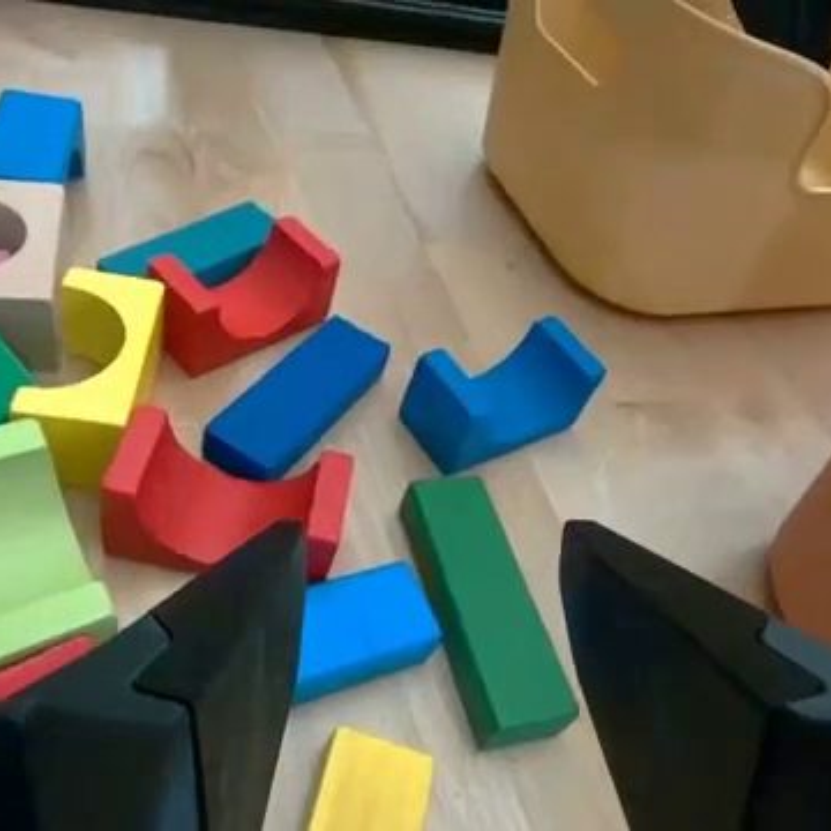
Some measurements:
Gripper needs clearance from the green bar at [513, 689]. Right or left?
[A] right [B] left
B
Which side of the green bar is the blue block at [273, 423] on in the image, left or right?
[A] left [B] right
A
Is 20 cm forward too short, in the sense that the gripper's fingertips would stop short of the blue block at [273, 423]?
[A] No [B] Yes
A
